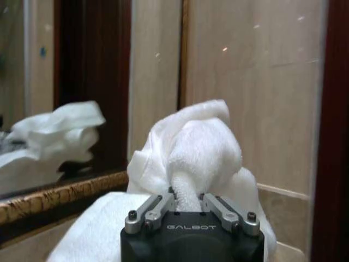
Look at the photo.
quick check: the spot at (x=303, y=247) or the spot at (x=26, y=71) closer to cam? spot at (x=303, y=247)
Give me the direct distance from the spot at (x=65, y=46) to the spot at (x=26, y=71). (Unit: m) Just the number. 0.51
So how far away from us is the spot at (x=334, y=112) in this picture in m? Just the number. 0.45
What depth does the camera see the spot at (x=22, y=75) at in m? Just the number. 1.47
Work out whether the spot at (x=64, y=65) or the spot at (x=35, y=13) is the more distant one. spot at (x=35, y=13)
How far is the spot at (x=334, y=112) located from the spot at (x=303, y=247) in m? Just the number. 0.29
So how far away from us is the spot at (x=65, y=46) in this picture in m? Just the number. 1.24
